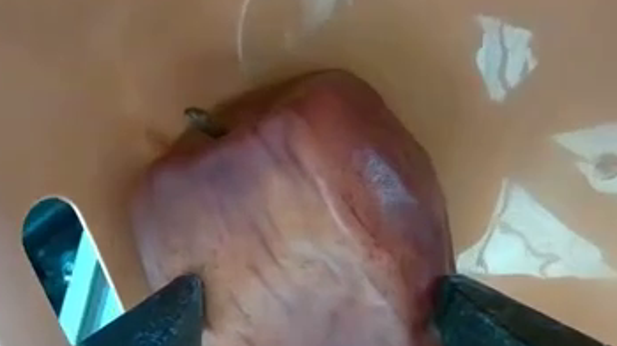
**Question:** To line up with the orange-red tray located at (x=603, y=157), should the gripper head left or head right?
**Answer:** right

**Question:** Look at the orange-red tray located at (x=603, y=157): is the dark-red fruit located at (x=312, y=248) to its left or its right in the photo?
**Answer:** left

**Question:** For the gripper to avoid the dark-red fruit located at (x=312, y=248), is the correct image-space direction down or up?
**Answer:** down

**Question:** quick one: in the image, would the dark-red fruit located at (x=312, y=248) go down or up to get to the orange-red tray located at (x=603, y=157)?
**Answer:** up

